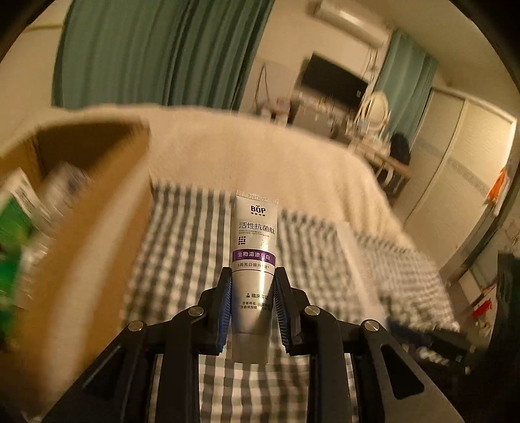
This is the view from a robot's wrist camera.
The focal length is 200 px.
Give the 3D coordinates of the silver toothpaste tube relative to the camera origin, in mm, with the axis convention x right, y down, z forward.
(0, -4, 118)
